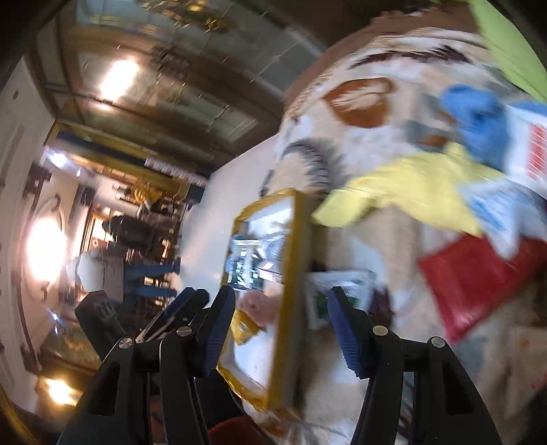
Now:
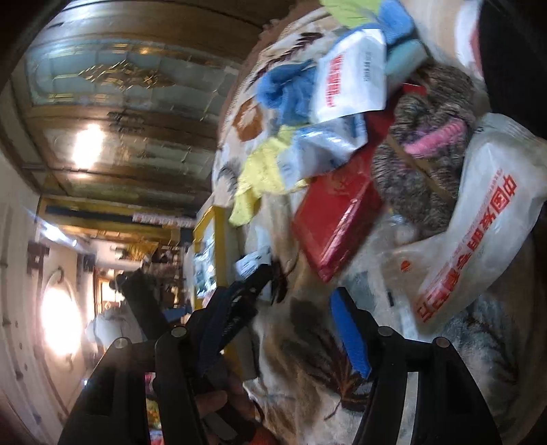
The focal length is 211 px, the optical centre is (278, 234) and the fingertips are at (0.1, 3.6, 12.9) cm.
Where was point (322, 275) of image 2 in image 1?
[455, 334]
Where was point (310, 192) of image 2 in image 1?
[468, 241]
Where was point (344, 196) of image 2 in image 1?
[509, 268]
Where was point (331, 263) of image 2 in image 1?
[470, 326]
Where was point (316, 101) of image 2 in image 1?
[511, 156]
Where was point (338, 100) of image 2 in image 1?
[540, 177]
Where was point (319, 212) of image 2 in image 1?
[477, 271]
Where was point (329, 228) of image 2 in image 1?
[486, 293]
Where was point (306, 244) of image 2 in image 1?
[446, 296]
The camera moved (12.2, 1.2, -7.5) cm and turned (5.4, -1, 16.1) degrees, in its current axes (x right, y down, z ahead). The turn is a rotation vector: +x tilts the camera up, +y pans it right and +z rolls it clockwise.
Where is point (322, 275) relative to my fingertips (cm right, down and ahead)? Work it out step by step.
Match in image 1: (455, 334)
Lens distortion: too large to triangulate
Depth by eye ~ 17.4 cm
Right of the camera ~ 3.8 cm
Down from the camera ~ 3.4 cm
Offset = (right, down, depth) - fingertips = (3.8, 3.4, 17.4) - (0.1, 3.6, 12.9) = (3.7, -0.2, 4.5) cm
Between the fingers? no
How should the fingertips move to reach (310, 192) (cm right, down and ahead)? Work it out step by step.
Match in image 1: (468, 241)
Lens distortion: too large to triangulate
Depth by eye ~ 18.6 cm
Right of the camera = (x - centre x) * depth / focal length = (310 - 278) * 18.6 / 211 = 2.8 cm
Down from the camera = (y - centre y) * depth / focal length = (192 - 234) * 18.6 / 211 = -3.7 cm
Offset = (right, down, depth) - fingertips = (2.8, -3.7, 18.6) - (0.1, 3.6, 12.9) = (2.7, -7.3, 5.7) cm
Between the fingers? no
